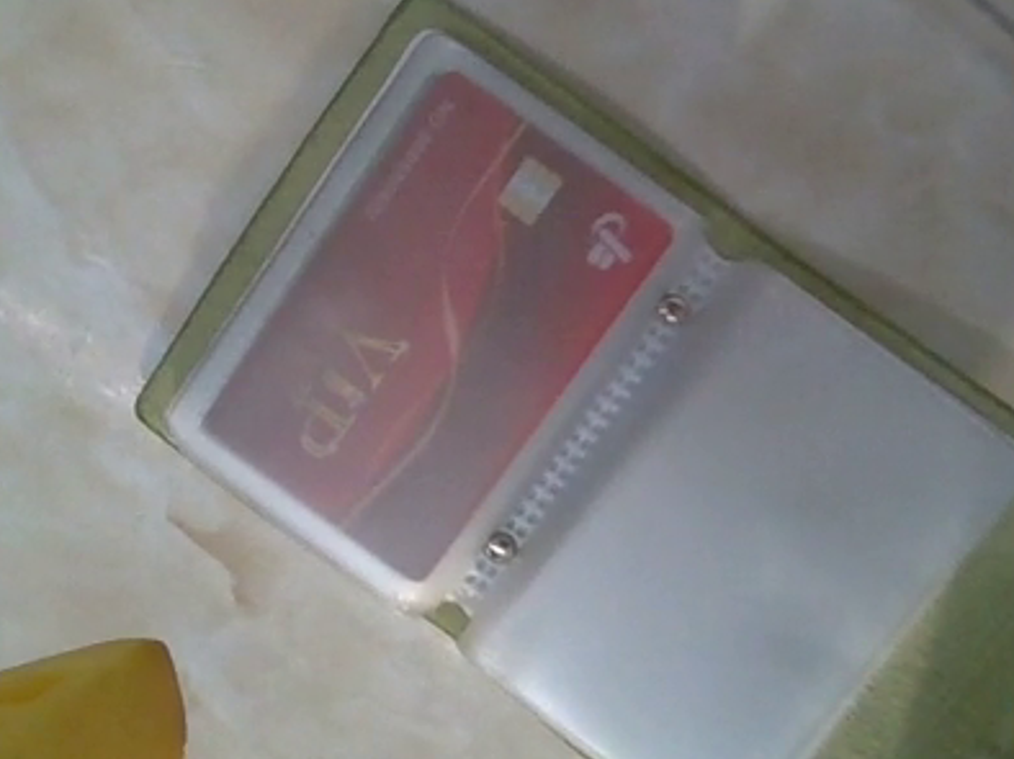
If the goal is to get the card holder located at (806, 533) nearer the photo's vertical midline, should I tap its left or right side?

right

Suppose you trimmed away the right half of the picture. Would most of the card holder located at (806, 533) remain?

no

